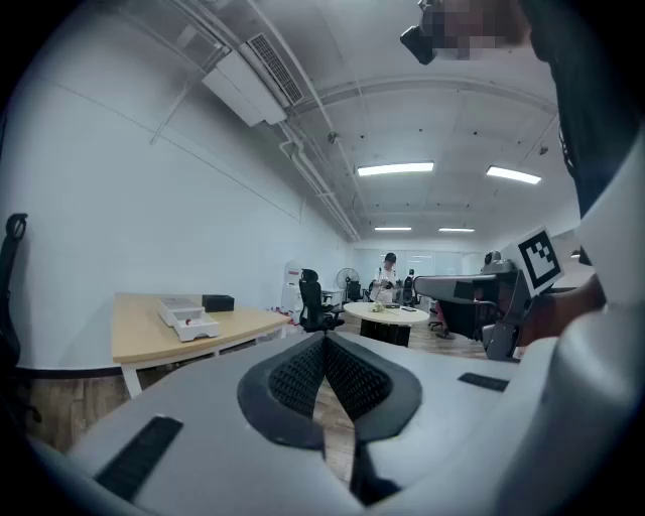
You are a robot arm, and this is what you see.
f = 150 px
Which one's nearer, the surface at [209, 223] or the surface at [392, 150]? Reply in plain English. That would be the surface at [209, 223].
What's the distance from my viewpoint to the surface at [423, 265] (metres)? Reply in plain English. Around 4.98 m.
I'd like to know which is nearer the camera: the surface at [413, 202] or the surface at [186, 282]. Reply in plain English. The surface at [186, 282], it seems.
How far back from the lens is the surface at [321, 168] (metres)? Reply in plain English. About 2.75 m from the camera.
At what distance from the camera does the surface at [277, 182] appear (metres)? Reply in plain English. 2.30 m.
